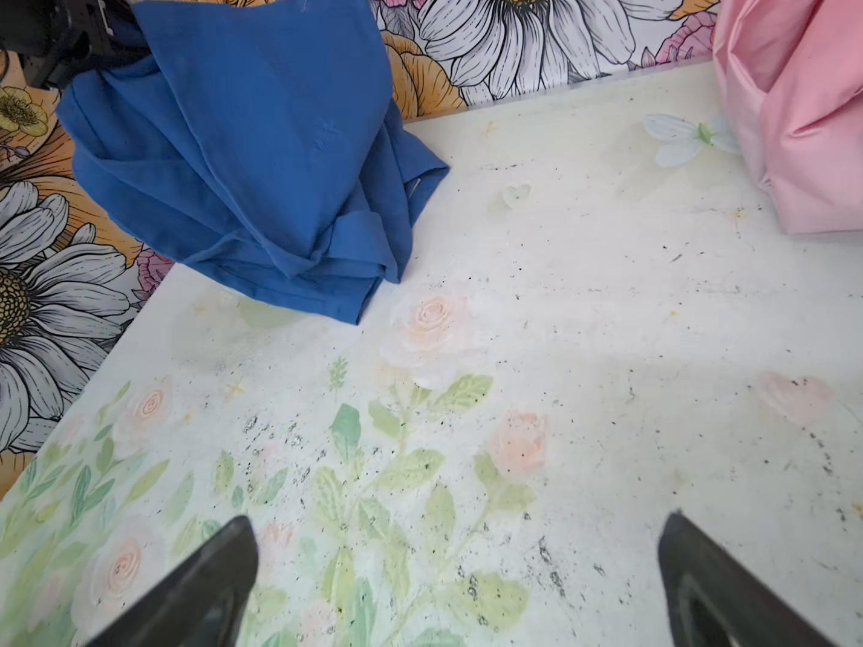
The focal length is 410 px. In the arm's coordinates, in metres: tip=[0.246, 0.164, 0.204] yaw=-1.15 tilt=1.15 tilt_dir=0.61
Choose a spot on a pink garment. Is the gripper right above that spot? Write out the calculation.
Pink garment: pixel (852, 38)
Going straight down, the gripper lands at: (580, 590)
Gap right in the image ≈ 0.209 m
Gap up in the image ≈ 0.224 m
Image right, in the arm's axes = (cos(yaw), sin(yaw)) = (cos(-1.15), sin(-1.15)) = (0.408, -0.913)
Image up, in the arm's axes = (-sin(yaw), cos(yaw)) = (0.913, 0.408)
Move = gap right × image right + gap up × image up = 0.209 × (0.408, -0.913) + 0.224 × (0.913, 0.408) = (0.290, -0.099) m
New position = tip + move = (0.246, 0.164) + (0.290, -0.099) = (0.536, 0.065) m
Distance to move = √(0.290² + (-0.099)²) = 0.306 m
Lined up (within 0.02 m)? 0.306 ≥ 0.02, so no
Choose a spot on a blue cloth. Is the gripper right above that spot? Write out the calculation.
Blue cloth: pixel (247, 156)
Going straight down, the gripper lands at: (580, 590)
Gap right in the image ≈ -0.223 m
Gap up in the image ≈ 0.317 m
Image right, in the arm's axes = (cos(yaw), sin(yaw)) = (cos(-1.15), sin(-1.15)) = (0.408, -0.913)
Image up, in the arm's axes = (-sin(yaw), cos(yaw)) = (0.913, 0.408)
Move = gap right × image right + gap up × image up = -0.223 × (0.408, -0.913) + 0.317 × (0.913, 0.408) = (0.198, 0.333) m
New position = tip + move = (0.246, 0.164) + (0.198, 0.333) = (0.444, 0.497) m
Distance to move = √(0.198² + 0.333²) = 0.387 m
Lined up (within 0.02 m)? 0.387 ≥ 0.02, so no
